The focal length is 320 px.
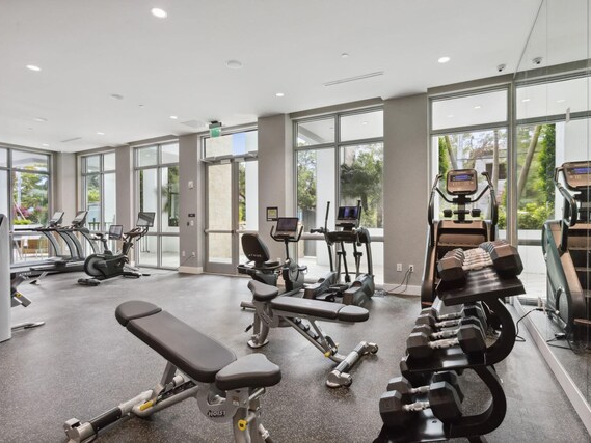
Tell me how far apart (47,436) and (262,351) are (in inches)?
63.0

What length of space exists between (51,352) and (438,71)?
224 inches

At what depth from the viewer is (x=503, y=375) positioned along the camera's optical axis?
8.31 feet

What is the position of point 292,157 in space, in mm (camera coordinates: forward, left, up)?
(6517, 52, 1313)

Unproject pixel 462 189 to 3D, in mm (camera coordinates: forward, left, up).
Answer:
(3968, -2118, 407)

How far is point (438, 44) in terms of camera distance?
3.78 metres

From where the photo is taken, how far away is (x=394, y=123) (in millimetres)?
5370

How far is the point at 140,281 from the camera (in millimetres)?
6689

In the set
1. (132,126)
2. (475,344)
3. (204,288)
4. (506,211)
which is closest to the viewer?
(475,344)

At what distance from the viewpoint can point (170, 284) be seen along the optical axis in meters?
6.33

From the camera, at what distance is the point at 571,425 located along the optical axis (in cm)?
189

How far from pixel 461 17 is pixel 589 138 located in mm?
1786

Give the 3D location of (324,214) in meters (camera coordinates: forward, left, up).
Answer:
(6.25, -0.58, 0.14)

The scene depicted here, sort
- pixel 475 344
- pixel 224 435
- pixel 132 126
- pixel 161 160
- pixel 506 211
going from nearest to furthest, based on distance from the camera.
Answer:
pixel 475 344 < pixel 224 435 < pixel 506 211 < pixel 132 126 < pixel 161 160

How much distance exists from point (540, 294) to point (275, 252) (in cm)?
432

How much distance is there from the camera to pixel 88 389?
7.97 feet

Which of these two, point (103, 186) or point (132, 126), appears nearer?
point (132, 126)

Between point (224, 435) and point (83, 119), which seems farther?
point (83, 119)

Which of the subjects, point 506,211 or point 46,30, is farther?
point 506,211

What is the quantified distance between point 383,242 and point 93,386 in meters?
4.43

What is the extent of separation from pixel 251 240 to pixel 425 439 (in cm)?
313

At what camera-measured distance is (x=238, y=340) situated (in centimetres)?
334

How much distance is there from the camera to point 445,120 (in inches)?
205
